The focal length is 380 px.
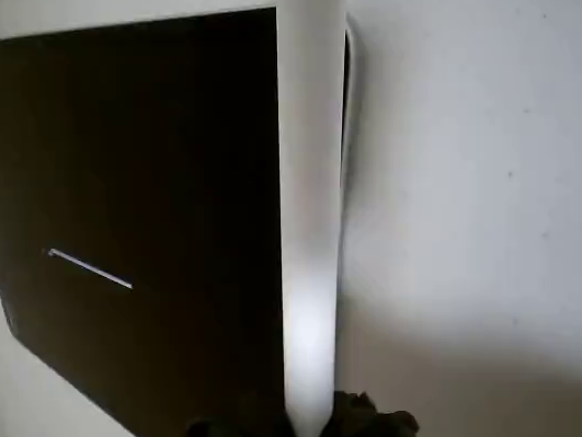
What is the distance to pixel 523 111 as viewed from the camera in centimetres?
11.3

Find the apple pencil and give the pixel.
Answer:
[309,232]

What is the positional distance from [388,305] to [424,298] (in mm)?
13

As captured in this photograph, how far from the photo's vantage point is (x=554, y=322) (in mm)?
122

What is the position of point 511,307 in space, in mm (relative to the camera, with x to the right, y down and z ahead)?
(68, 28, 126)

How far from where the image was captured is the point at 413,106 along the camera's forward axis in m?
0.12

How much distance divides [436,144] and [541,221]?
3.6 centimetres

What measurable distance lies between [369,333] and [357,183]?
5.8 centimetres

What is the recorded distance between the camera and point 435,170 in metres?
0.13

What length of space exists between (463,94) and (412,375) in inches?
3.85

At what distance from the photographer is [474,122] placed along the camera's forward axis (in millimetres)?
119

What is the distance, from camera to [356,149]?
137 millimetres

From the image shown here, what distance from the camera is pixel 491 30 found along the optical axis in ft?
0.37

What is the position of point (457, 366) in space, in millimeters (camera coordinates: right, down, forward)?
(57, 51, 137)

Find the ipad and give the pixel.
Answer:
(143, 156)

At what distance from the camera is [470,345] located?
0.13m
